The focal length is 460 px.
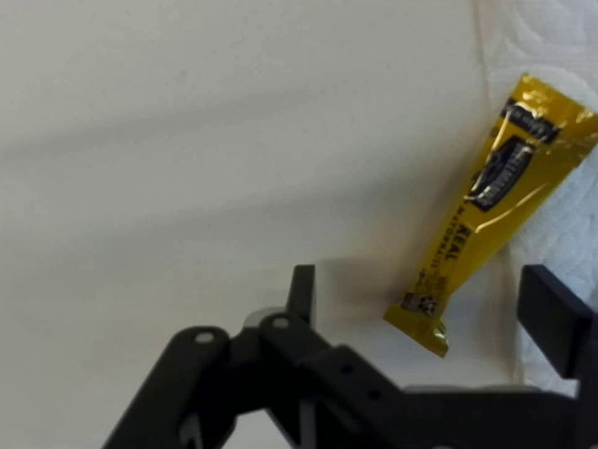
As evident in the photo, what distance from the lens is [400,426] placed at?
7.4 cm

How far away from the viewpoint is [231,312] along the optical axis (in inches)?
7.70

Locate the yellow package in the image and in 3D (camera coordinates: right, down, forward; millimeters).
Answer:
[489,193], at (61, -10, 143)

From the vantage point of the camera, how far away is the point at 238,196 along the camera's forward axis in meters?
0.17

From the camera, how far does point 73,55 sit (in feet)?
0.47

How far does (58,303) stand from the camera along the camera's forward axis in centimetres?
20.0

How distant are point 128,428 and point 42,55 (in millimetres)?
115

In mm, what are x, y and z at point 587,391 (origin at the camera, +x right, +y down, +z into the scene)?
(54, 32, 82)

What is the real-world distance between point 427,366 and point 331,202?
0.314 feet

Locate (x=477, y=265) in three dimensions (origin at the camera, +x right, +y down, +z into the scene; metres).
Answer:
(0.062, 0.014, 0.154)

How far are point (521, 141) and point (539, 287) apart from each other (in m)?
0.05

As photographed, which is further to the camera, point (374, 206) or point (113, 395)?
point (113, 395)

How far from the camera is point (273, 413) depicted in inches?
4.68

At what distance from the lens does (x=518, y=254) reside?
0.544ft

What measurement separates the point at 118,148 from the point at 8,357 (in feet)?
0.42

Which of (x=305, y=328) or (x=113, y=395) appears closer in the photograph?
(x=305, y=328)

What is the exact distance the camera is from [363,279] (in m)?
0.18

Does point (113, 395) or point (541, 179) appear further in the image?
point (113, 395)
